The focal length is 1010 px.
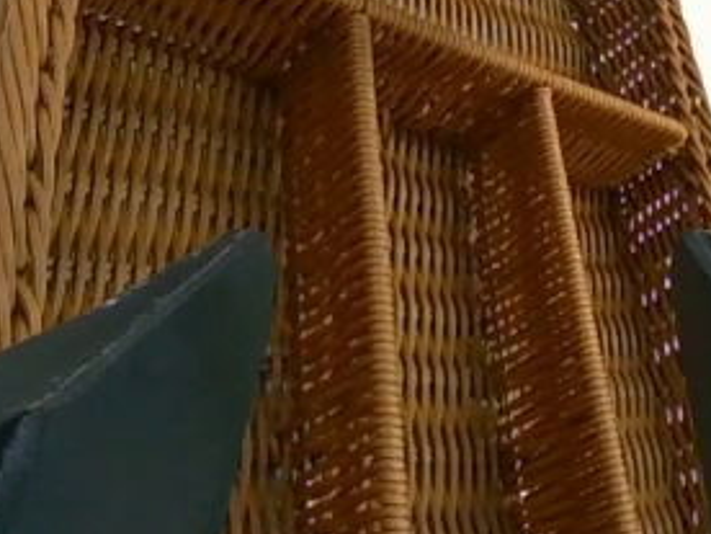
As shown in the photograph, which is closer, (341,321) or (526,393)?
(341,321)

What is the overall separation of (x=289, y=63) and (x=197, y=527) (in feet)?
0.82

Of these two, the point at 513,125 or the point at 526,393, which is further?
the point at 513,125

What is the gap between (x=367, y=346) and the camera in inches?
11.20

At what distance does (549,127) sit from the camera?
36.5cm

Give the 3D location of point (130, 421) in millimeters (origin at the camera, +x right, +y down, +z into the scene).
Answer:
(-21, 14, 103)

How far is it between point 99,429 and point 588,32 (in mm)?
430

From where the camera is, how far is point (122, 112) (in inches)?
12.81

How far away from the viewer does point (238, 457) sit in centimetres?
14.1

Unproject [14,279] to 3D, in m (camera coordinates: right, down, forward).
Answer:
(-0.073, 0.002, 0.230)

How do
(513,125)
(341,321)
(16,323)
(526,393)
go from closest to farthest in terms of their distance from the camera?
(16,323) < (341,321) < (526,393) < (513,125)

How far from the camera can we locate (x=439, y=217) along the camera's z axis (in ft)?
1.26

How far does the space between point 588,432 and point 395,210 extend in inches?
4.30

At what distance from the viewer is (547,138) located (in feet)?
1.19

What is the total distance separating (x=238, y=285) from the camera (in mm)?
139

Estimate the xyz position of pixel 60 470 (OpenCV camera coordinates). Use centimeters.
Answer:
(-2.4, 1.6, 8.9)

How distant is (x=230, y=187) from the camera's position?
337 mm

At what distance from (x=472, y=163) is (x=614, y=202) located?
0.286 ft

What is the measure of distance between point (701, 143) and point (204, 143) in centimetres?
21.5

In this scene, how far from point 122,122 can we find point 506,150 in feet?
0.47

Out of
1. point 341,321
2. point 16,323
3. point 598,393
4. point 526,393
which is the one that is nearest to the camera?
point 16,323

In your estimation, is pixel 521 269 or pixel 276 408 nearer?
pixel 276 408

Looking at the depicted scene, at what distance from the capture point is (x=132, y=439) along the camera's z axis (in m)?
0.10
